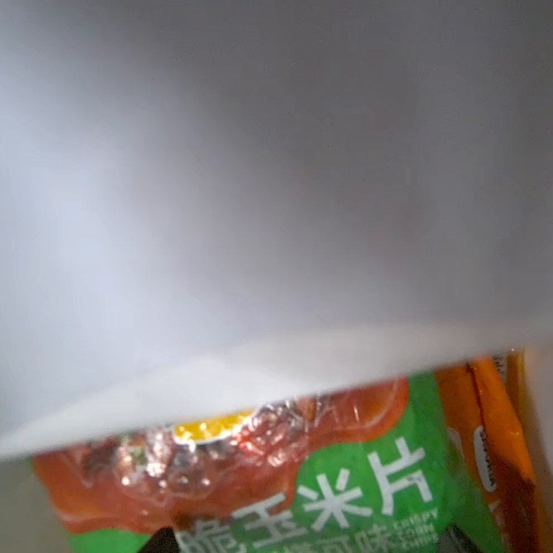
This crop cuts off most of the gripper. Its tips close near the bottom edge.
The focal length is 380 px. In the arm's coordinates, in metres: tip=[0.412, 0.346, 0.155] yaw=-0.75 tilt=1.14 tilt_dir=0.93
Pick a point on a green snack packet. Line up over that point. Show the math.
Green snack packet: pixel (317, 511)
Spot straight below the gripper: (304, 540)
Offset right in the image ~ 0.004 m
Offset up in the image ~ 0.005 m
Image right, in the arm's axes = (cos(yaw), sin(yaw)) = (cos(-0.75), sin(-0.75)) = (0.732, -0.682)
Image up, in the arm's axes = (-sin(yaw), cos(yaw)) = (0.682, 0.732)
Move = offset right * image right + offset up * image up = 0.004 * (0.732, -0.682) + 0.005 * (0.682, 0.732) = (0.006, 0.001) m
New position = tip + move = (0.412, 0.346) + (0.006, 0.001) = (0.418, 0.347) m
Distance to move = sqrt(0.006**2 + 0.001**2) = 0.006 m
Already lined up (within 0.02 m)? 0.006 < 0.02, so yes
